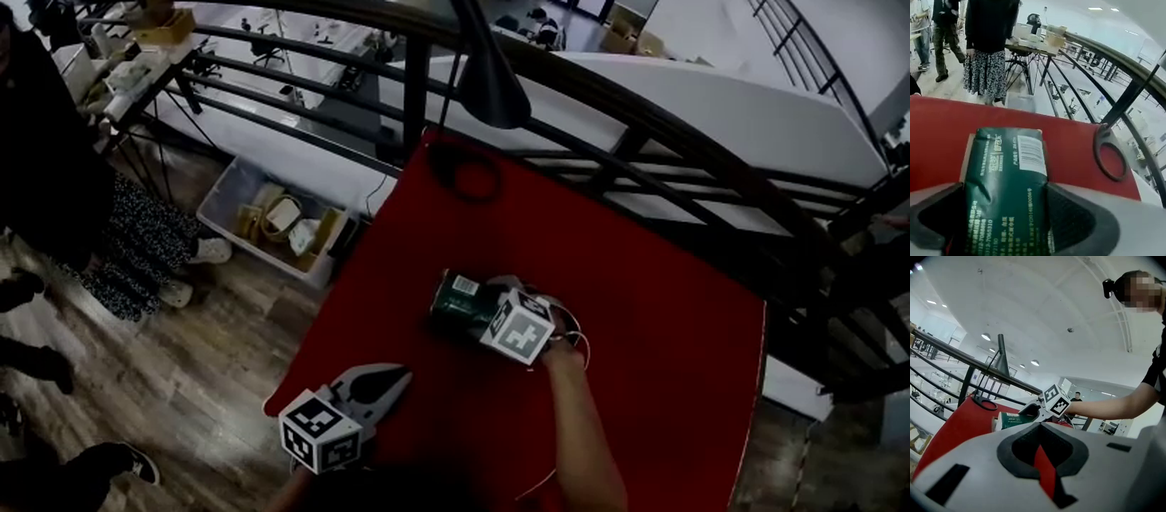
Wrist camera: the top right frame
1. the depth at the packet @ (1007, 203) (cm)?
Roughly 7 centimetres
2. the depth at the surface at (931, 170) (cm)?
Roughly 18 centimetres
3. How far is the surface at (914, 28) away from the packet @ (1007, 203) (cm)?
Roughly 299 centimetres
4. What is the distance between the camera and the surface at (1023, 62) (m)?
Roughly 2.52 metres
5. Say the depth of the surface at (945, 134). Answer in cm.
Roughly 24 centimetres
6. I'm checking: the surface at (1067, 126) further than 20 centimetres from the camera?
Yes
